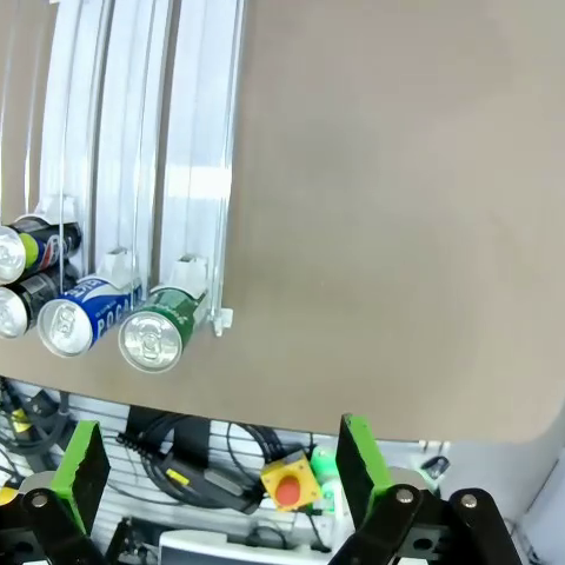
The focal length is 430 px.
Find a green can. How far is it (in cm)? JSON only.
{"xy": [155, 334], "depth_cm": 32.7}
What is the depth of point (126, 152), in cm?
42.6
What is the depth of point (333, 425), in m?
0.487
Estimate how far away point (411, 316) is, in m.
0.441
